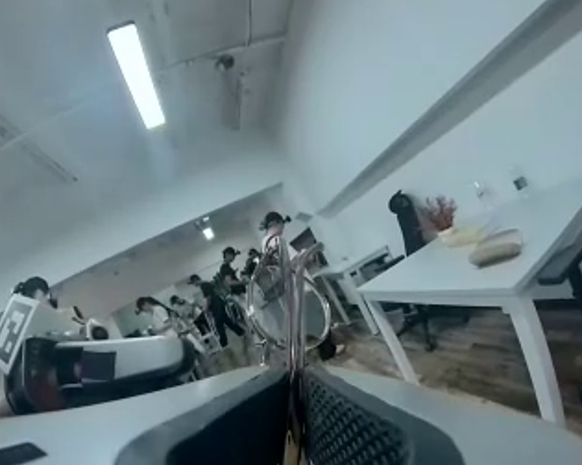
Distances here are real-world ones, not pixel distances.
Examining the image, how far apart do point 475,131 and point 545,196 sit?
1.895ft

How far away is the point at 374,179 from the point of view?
251.6 cm

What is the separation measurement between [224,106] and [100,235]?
7.516 feet

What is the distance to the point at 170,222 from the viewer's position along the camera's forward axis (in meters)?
3.425

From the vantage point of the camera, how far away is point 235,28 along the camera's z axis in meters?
2.204

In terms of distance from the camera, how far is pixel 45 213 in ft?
10.162

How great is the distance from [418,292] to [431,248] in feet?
2.170

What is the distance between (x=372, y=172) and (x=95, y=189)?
3443 mm

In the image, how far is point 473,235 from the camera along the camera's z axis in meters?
1.075

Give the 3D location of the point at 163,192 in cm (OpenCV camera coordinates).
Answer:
(-165.8, -51.5, 345.1)

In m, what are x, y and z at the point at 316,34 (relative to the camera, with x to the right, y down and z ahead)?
(0.203, -1.649, 2.027)

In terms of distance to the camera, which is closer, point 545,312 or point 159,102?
point 545,312

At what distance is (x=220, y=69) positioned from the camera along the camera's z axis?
7.340 feet

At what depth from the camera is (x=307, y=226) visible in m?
4.086

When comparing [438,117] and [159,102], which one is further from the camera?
[159,102]

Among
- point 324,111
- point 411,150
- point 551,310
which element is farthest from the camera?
point 324,111

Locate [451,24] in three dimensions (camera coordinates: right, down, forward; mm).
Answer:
(796, -1047, 1084)

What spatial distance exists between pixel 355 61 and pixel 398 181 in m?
1.011

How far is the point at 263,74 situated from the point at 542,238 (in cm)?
303.2

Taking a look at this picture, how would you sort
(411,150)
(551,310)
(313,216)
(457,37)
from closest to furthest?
(457,37) < (551,310) < (411,150) < (313,216)

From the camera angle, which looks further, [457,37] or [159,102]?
[159,102]

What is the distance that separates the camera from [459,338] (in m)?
1.684

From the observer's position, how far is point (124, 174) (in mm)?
3385
